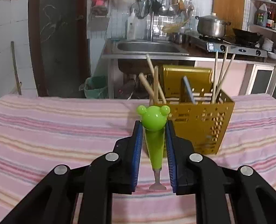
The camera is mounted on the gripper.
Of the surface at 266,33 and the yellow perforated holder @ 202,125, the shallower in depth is the yellow perforated holder @ 202,125.
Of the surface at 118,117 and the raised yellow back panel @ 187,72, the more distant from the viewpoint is the surface at 118,117.
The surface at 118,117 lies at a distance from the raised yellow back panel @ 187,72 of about 20.8 cm.
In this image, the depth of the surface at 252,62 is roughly 107.8 cm.
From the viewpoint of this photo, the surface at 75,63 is 152.0 cm away.
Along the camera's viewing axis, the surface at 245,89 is 125.8 cm out.
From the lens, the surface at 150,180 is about 28.1 cm away.
